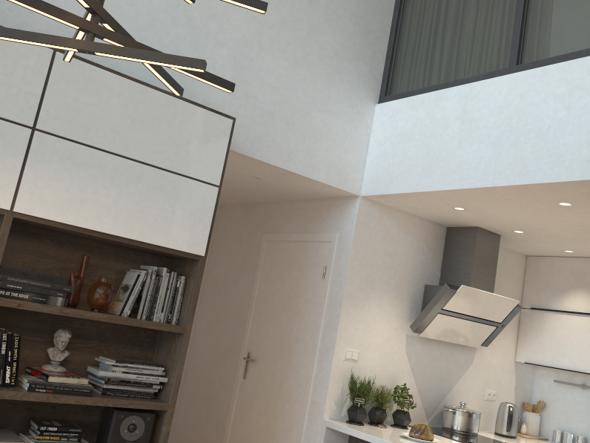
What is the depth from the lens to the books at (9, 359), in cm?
306.5
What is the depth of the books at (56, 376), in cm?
320.5
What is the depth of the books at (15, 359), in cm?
310.9
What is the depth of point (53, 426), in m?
3.210
